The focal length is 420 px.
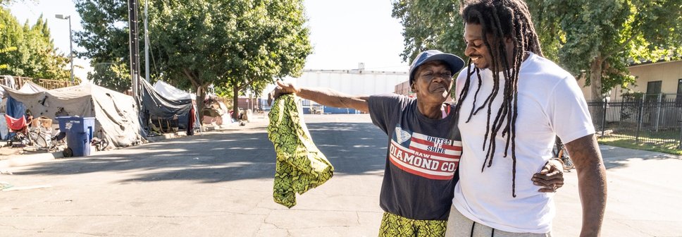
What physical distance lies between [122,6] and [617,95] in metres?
31.2

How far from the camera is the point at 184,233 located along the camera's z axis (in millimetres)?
4738

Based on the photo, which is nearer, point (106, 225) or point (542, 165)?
point (542, 165)

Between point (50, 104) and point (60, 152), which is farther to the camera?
point (50, 104)

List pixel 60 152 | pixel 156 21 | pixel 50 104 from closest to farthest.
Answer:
1. pixel 60 152
2. pixel 50 104
3. pixel 156 21

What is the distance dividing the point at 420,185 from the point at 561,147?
0.71 m

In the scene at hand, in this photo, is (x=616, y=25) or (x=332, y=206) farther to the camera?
(x=616, y=25)

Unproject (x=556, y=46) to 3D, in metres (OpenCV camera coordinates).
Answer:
(10.88, -3.62, 21.09)

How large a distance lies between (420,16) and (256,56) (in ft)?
31.8

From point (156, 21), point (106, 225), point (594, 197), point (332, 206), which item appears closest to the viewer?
point (594, 197)

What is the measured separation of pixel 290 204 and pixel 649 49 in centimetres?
2036

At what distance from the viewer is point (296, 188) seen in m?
2.52

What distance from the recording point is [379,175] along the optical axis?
8586 millimetres

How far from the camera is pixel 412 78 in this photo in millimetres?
2234

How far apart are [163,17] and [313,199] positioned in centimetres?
2057

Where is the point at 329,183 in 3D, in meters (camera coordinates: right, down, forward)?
(-0.21, 1.19, 7.61)

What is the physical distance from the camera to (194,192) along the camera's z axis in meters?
6.77

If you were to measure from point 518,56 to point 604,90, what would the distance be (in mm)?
24496

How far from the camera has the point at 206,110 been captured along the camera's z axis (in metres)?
25.7

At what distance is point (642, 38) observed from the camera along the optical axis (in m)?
18.7

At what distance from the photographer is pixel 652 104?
645 inches

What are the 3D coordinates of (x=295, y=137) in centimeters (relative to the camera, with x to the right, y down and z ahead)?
(-28, 12, 261)

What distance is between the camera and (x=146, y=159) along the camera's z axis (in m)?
11.0
